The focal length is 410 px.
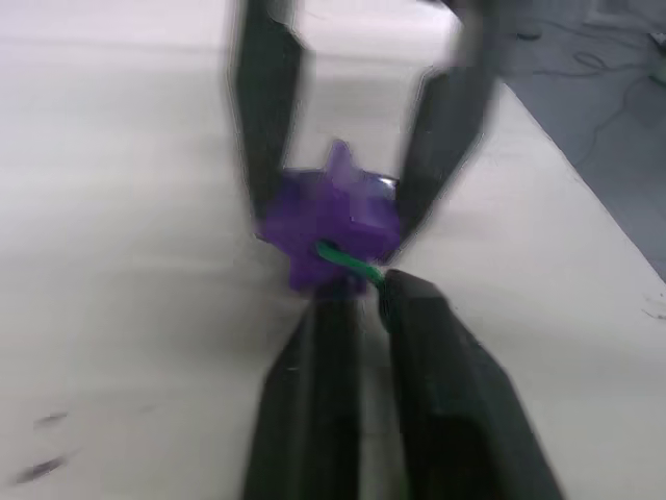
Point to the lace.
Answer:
(349, 264)

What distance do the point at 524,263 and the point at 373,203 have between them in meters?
0.06

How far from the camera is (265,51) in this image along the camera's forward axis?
0.09m

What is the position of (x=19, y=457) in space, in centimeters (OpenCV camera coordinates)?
(-6.0, 4.0, 7.9)

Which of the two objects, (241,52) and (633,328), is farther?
(633,328)

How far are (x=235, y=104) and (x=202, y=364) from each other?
0.06 m

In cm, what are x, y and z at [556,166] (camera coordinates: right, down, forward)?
(9.1, -3.4, 16.8)

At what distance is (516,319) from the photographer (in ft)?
0.36

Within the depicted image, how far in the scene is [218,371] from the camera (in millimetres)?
93

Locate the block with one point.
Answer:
[328, 223]

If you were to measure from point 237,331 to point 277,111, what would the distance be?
5.3 cm

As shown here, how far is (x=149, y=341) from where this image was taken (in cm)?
9.7

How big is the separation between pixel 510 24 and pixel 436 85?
0.02m

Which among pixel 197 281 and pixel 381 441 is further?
pixel 197 281

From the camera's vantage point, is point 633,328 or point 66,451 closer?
point 66,451

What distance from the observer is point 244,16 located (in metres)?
0.09

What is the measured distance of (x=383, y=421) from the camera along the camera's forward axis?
86mm

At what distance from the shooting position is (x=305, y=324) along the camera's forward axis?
0.07 meters

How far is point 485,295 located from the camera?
0.12 metres
